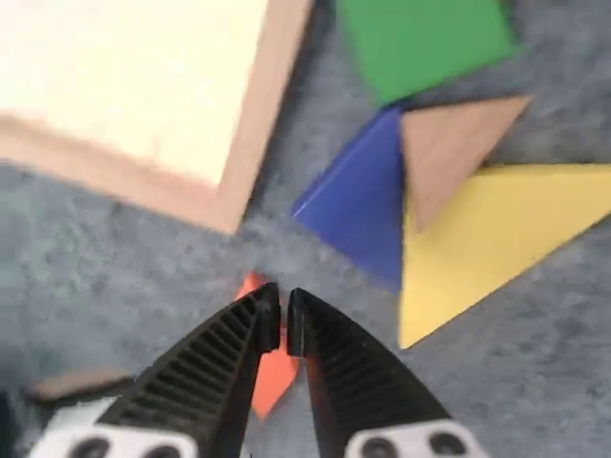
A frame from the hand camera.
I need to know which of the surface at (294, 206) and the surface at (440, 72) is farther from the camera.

surface at (294, 206)

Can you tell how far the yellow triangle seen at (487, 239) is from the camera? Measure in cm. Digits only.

13.8

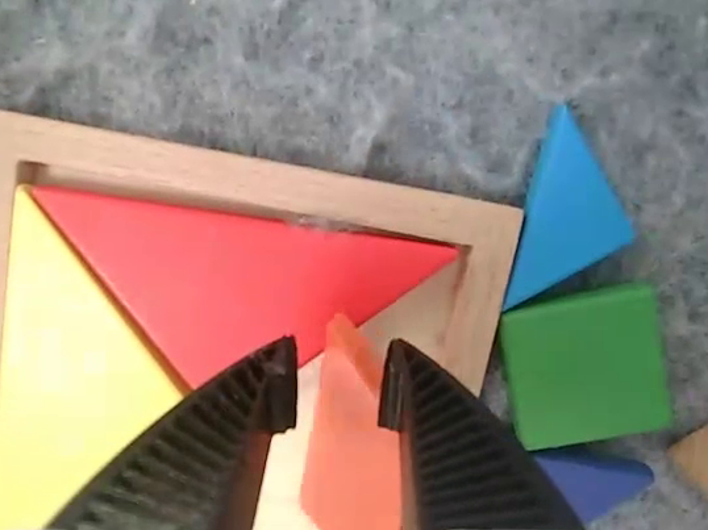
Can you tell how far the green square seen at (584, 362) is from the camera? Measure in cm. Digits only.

14.6

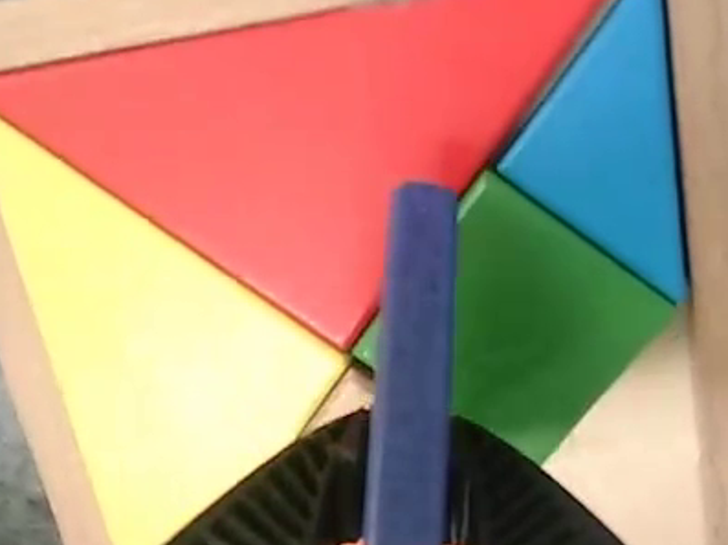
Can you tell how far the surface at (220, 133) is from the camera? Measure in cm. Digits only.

12.7

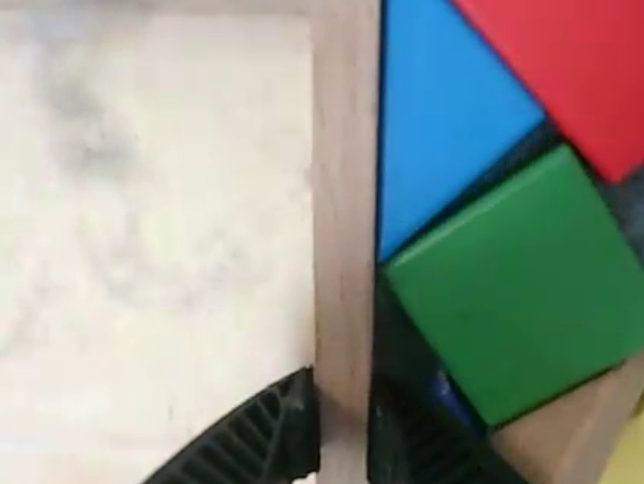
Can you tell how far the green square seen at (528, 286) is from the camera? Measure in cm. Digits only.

11.4

